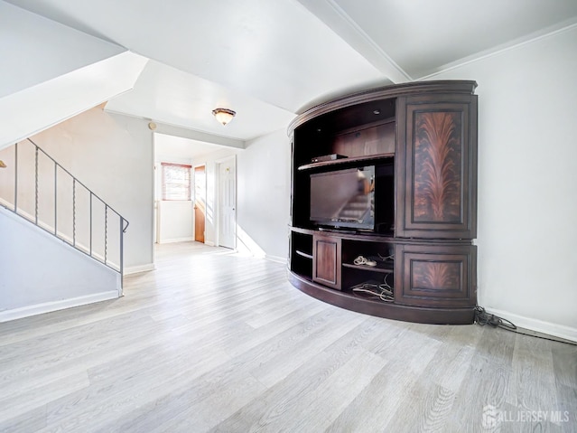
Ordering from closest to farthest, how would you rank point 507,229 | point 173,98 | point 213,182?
point 507,229 → point 173,98 → point 213,182

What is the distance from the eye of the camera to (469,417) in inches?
48.1

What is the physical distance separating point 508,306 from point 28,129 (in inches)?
179

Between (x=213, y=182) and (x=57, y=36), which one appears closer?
(x=57, y=36)

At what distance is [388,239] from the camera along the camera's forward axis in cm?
231

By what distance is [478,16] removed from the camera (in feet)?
5.97

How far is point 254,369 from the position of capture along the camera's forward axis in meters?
1.59

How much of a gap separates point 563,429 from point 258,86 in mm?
3360

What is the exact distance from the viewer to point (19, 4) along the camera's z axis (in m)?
1.62

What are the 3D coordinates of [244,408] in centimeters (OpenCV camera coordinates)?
(-23, 99, 128)

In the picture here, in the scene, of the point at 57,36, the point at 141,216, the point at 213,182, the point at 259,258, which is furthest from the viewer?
the point at 213,182

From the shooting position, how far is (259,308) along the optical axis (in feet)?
8.36

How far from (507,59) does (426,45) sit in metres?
0.73

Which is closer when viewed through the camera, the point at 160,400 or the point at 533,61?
the point at 160,400

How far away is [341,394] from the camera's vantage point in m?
1.38

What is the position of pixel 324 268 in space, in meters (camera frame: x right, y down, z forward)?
(0.41, 0.60, 2.83)

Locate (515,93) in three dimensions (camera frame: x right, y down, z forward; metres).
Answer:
(1.97, -1.06, 2.14)

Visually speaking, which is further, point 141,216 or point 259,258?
point 259,258

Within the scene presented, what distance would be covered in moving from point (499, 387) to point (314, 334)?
3.87ft

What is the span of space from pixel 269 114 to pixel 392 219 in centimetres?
255

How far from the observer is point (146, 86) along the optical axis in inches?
118

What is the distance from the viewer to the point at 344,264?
104 inches

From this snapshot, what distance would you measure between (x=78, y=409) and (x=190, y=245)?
560 cm
